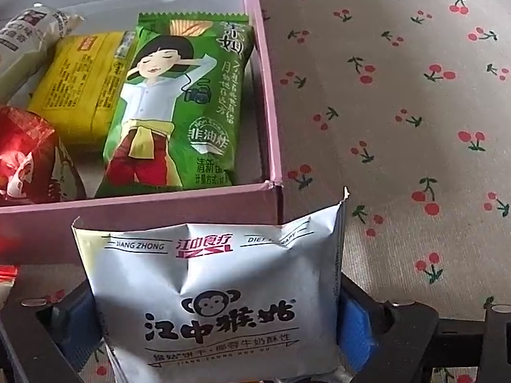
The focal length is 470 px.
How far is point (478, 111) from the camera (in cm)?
20.3
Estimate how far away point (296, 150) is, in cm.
20.6
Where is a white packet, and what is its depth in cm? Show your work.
Position in the image: (197, 304)
Edge pixels: (97, 310), (339, 286)
Span in pixels = √((339 - 97)² + (310 - 286)²) = 243 px
Physical span ≈ 5.8 cm
Distance from the camera = focal length · physical span / span in pixels = 470 · 5.8 / 243 = 11.2 cm
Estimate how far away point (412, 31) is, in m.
0.243
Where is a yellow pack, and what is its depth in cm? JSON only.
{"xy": [77, 91], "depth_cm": 21.3}
